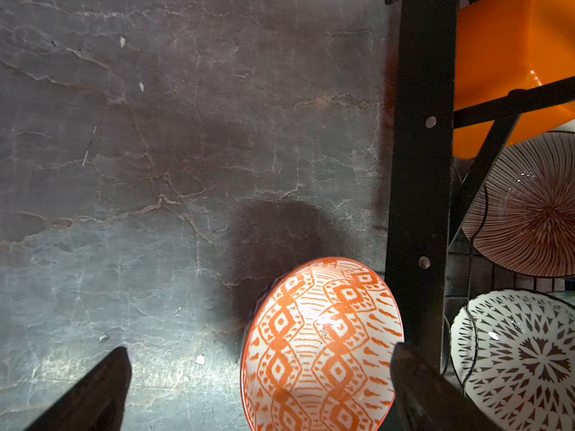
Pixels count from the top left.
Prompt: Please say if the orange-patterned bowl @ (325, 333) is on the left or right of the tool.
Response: Right.

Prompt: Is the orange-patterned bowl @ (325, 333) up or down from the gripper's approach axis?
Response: Down.

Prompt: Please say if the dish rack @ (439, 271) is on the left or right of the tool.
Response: Right.

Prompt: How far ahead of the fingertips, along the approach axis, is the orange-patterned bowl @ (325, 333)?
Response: 8.7 centimeters.

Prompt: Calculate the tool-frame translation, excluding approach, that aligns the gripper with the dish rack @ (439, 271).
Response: Right by 11.8 centimeters; down by 3.2 centimeters.

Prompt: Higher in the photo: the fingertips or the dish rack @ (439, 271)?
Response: The dish rack @ (439, 271).

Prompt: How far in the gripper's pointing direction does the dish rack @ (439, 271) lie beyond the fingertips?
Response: 8.0 centimeters.

